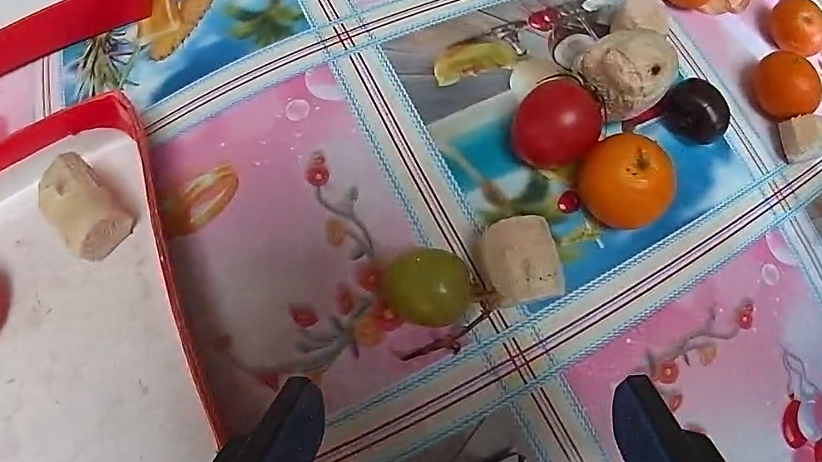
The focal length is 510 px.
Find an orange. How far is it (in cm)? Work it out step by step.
Location: (626, 180)
Edges: (593, 149), (660, 216)
Size in the image = sqrt((660 - 593)**2 + (216 - 149)**2) = 95 px
Physical size ~ 3.4 cm
Distance = focal length * physical size / size in the image = 510 * 3.4 / 95 = 18.3 cm
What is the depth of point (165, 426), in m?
0.147
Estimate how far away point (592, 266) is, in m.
0.187
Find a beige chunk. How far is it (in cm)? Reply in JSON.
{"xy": [86, 203], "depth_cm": 14.2}
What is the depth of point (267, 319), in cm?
16.8
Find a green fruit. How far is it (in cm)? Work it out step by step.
Location: (427, 287)
Edges: (382, 282), (471, 292)
Size in the image = sqrt((471 - 382)**2 + (292 - 282)**2) = 90 px
Physical size ~ 2.8 cm
Distance = focal length * physical size / size in the image = 510 * 2.8 / 90 = 15.9 cm
